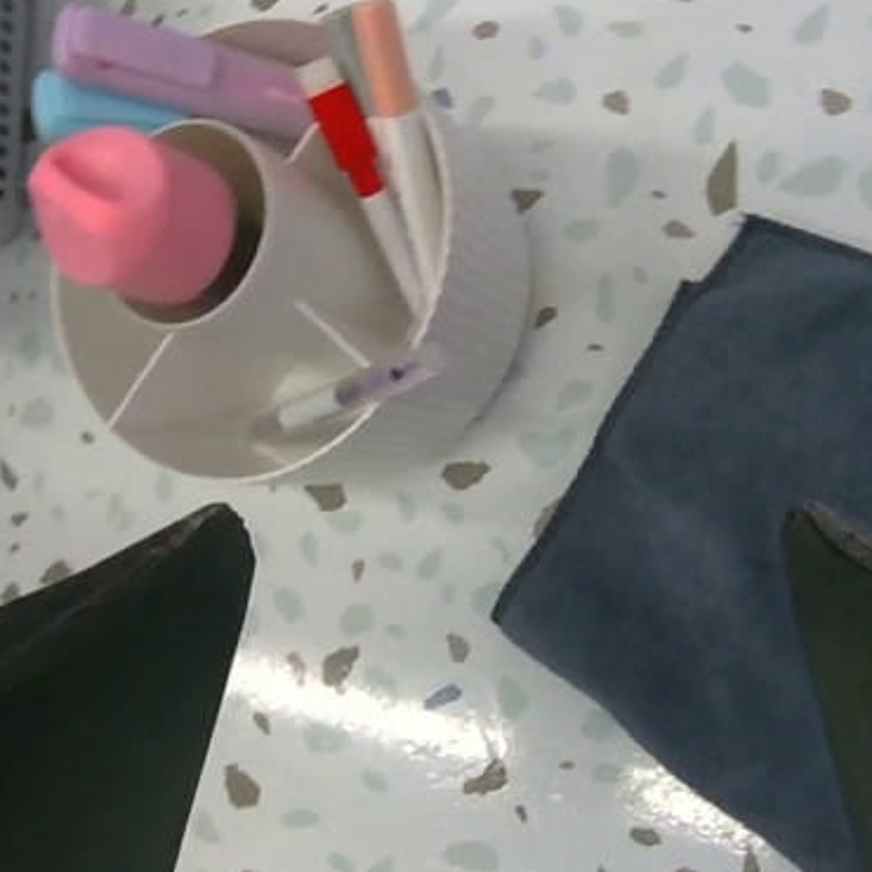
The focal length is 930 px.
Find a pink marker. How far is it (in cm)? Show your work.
Location: (137, 220)
Opposite edges: (113, 288), (158, 141)
Span in pixels = √((158 − 113)² + (288 − 141)²) = 154 px
True span ≈ 3.9 cm
Distance = focal length × true span ÷ span in pixels = 930 × 3.9 ÷ 154 = 23.6 cm
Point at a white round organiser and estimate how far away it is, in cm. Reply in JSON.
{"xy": [168, 385], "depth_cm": 28.3}
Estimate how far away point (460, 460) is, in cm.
35.7
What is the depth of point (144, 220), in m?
0.23
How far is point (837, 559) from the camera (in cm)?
12.6
